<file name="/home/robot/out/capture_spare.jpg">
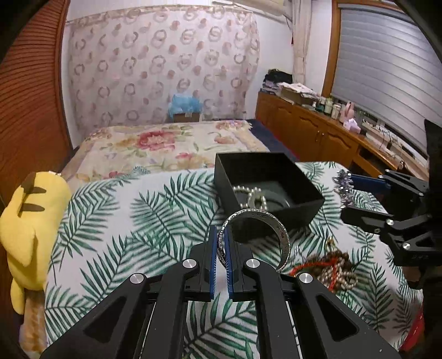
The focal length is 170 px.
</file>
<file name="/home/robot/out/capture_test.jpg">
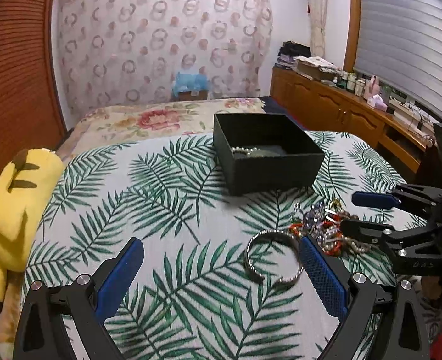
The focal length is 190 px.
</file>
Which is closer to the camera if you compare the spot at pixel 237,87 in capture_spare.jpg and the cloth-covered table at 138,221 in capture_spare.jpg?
cloth-covered table at 138,221 in capture_spare.jpg

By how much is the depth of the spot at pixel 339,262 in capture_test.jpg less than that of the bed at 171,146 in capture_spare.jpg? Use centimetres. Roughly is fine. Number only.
91

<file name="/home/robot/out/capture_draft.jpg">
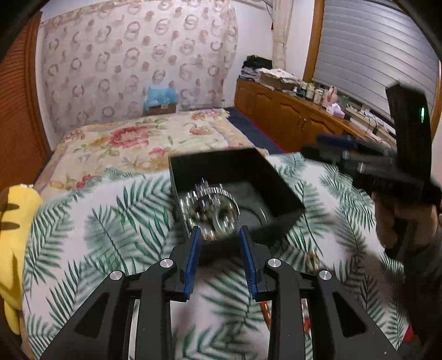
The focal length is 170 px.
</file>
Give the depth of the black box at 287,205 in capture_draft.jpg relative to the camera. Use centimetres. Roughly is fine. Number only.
20

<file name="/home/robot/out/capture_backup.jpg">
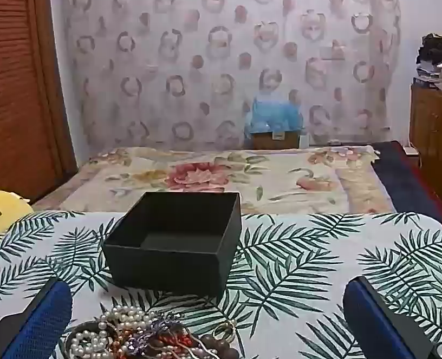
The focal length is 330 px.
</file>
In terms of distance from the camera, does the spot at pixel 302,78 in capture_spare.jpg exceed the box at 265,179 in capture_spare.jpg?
Yep

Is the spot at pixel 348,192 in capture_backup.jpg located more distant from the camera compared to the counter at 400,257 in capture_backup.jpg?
Yep

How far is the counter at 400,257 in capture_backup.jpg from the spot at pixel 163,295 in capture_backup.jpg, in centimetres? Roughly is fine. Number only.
28

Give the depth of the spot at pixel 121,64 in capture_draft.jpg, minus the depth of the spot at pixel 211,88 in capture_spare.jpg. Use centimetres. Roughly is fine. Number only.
-61

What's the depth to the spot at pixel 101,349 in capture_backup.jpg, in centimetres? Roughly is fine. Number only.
26

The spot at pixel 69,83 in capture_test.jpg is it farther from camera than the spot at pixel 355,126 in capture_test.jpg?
Yep

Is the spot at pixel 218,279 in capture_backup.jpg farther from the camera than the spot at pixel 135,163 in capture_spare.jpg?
Nope

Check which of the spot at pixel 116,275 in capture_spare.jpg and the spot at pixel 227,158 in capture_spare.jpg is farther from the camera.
spot at pixel 227,158 in capture_spare.jpg

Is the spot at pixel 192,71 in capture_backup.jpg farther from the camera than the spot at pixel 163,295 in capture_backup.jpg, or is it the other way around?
spot at pixel 192,71 in capture_backup.jpg

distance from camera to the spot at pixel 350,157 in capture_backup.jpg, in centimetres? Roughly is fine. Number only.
141

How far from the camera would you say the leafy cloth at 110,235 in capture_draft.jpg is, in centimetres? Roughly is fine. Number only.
18

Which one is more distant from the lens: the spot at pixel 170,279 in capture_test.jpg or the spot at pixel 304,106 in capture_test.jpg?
spot at pixel 304,106 in capture_test.jpg

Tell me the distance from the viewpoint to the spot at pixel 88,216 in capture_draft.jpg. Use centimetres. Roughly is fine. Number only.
19

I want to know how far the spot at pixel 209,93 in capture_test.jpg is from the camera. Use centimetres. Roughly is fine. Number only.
202

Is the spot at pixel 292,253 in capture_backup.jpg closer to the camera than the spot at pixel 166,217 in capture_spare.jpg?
Nope

